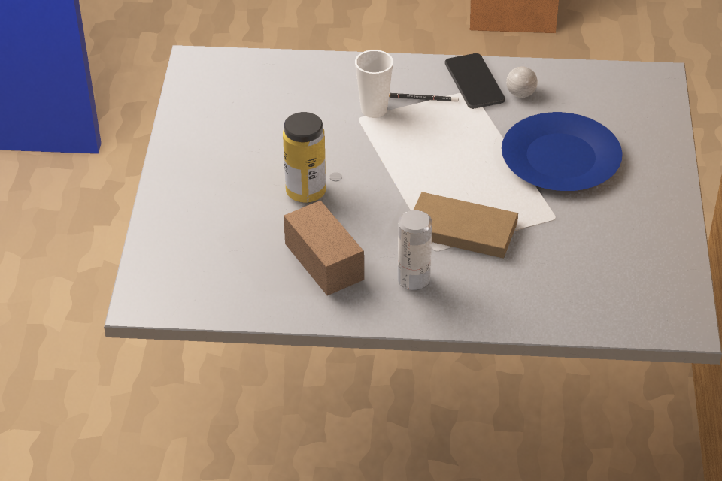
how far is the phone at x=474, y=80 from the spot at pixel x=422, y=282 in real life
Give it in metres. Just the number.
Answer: 0.54
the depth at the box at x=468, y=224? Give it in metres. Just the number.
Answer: 2.66
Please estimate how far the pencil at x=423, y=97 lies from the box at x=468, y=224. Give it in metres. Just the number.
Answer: 0.36
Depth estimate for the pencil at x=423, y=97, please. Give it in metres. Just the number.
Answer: 2.93
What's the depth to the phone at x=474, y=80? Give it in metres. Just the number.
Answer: 2.96
